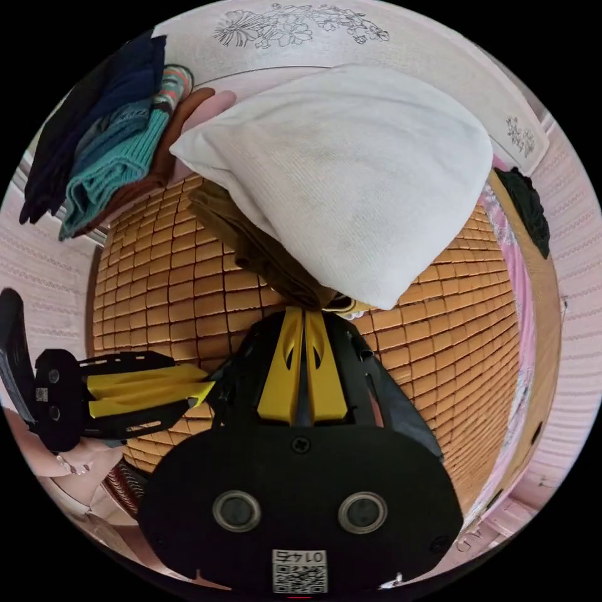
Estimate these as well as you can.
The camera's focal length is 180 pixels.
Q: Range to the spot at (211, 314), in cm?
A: 22.6cm.
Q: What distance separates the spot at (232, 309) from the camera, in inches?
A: 9.0in.
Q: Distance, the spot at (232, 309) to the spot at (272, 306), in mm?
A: 55mm.
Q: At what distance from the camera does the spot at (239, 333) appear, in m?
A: 0.223m.
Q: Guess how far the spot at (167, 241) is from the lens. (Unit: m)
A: 0.244m.
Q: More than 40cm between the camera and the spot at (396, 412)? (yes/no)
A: No.
